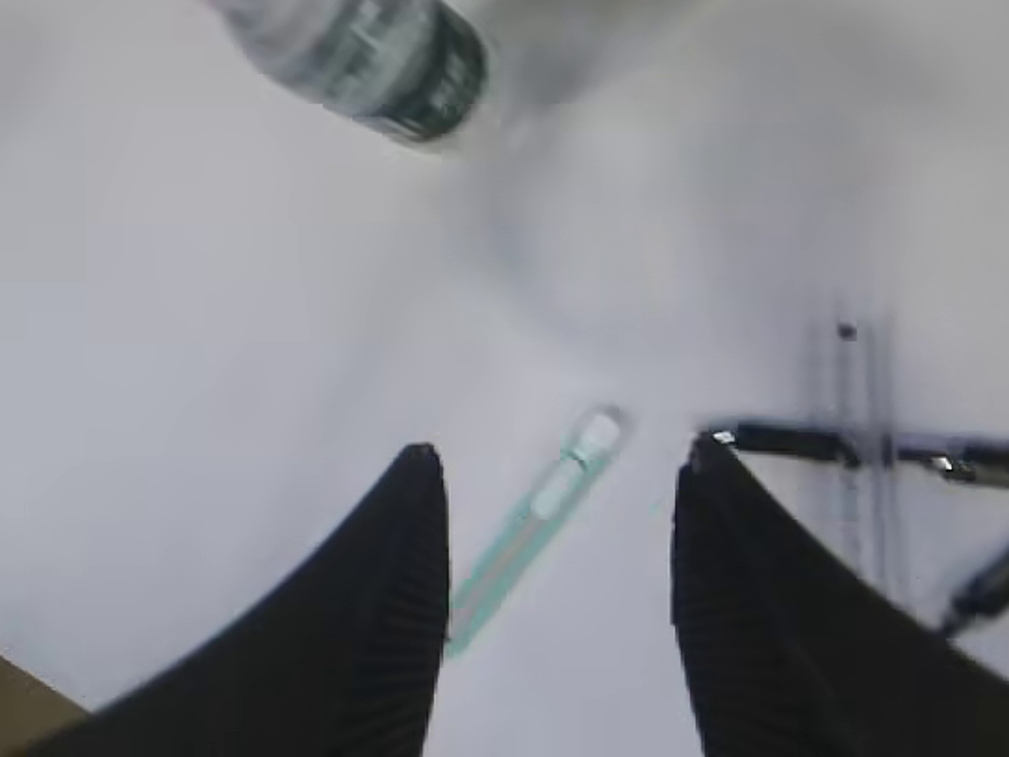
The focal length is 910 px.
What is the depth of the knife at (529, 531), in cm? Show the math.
True size ≈ 2.1 cm
Endpoints: (507, 514), (547, 544)
Size in pixels = sqrt((547 - 507)^2 + (544 - 514)^2) = 50 px
Distance from the camera = focal length * true size / size in pixels = 910 * 2.1 / 50 = 38.2 cm
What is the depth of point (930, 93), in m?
0.355
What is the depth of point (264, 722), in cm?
6.3
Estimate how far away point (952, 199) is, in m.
0.349
